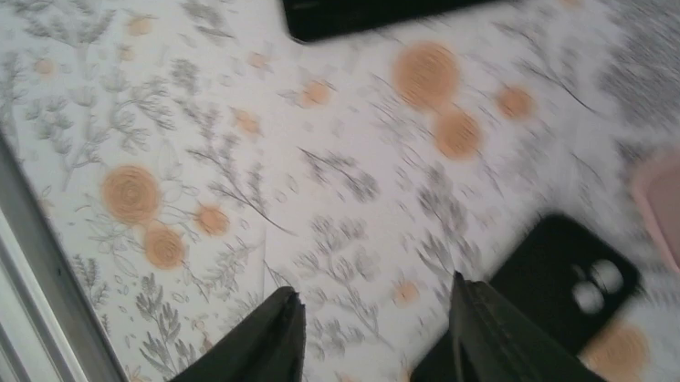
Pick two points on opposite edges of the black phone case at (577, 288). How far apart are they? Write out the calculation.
Physical size ~ 7.5 cm
Endpoints: (521, 242), (611, 317)
Size in pixels = sqrt((611 - 521)**2 + (317 - 242)**2) = 117 px
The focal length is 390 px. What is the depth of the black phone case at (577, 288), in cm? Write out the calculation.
Distance from the camera = focal length * physical size / size in pixels = 390 * 7.5 / 117 = 25.0 cm
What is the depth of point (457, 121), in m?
0.23
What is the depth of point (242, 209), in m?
0.25
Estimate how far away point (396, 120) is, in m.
0.24
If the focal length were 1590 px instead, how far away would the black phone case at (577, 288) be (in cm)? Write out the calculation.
Distance from the camera = focal length * physical size / size in pixels = 1590 * 7.5 / 117 = 101.9 cm
